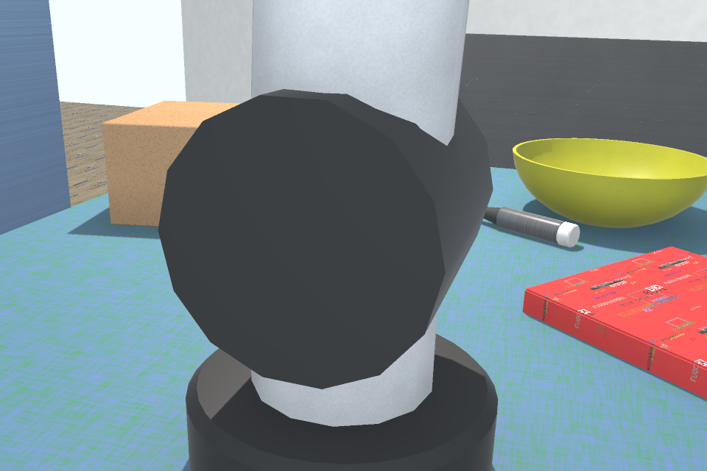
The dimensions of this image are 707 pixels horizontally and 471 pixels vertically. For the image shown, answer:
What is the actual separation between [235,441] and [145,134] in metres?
0.35

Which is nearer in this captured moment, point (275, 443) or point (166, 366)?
point (275, 443)

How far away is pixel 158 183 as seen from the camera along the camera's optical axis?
52.6 centimetres

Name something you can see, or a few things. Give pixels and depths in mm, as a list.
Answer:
- bowl [607, 191]: 516 mm

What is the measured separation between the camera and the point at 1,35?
2.666ft

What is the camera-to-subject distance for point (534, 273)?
0.46 m

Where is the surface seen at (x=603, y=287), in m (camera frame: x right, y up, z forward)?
(0.144, -0.030, 0.404)

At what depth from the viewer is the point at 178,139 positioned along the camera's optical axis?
51.4 cm

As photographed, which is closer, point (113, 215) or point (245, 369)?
point (245, 369)

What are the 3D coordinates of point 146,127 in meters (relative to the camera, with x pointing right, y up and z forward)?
(-0.151, 0.079, 0.514)

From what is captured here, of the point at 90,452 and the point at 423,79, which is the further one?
the point at 90,452

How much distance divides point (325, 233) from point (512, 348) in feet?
0.65

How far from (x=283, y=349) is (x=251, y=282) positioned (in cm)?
2.2

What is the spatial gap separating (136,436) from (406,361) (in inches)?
4.80

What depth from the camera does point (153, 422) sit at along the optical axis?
290mm

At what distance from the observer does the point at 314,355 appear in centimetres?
20.6

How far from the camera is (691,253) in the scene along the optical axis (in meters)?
0.47

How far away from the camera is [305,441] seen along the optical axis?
22.1 centimetres
